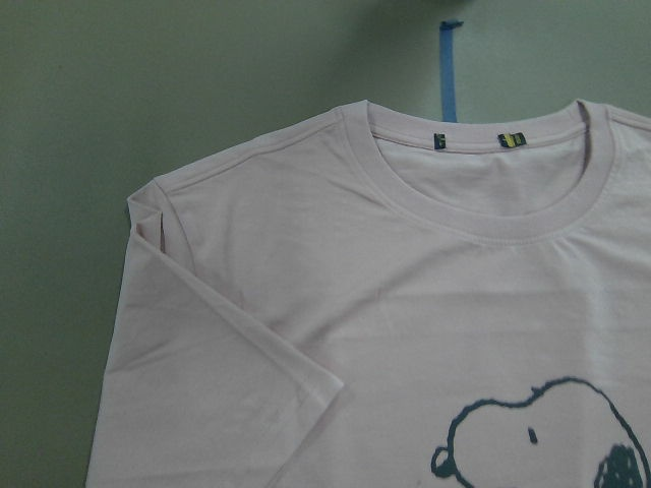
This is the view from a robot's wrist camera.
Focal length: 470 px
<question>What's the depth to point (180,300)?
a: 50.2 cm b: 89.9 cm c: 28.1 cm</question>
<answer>c</answer>
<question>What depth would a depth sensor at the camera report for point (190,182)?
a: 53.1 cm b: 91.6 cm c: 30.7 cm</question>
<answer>c</answer>
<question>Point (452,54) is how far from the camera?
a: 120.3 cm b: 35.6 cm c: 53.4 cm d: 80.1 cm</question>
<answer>b</answer>
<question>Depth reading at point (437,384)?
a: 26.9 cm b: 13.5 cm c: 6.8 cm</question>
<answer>a</answer>
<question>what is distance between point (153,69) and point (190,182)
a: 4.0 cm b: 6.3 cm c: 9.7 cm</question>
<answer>c</answer>
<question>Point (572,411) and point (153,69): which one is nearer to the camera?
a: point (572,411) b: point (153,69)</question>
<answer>a</answer>
